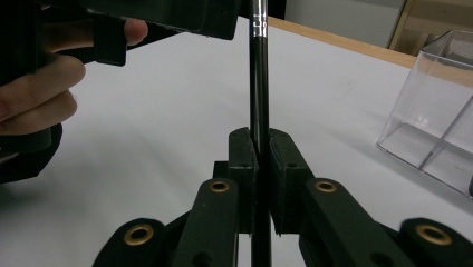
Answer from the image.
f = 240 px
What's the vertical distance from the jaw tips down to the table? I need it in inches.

3.9

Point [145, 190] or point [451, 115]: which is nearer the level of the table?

point [145, 190]

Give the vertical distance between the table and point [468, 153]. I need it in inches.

1.5

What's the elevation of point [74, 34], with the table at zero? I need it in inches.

5.1

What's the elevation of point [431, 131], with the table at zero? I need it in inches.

1.7

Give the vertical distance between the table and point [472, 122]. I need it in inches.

2.5

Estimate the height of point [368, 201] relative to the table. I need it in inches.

0.0

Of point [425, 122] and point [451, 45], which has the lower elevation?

point [425, 122]

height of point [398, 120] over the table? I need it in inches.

1.5

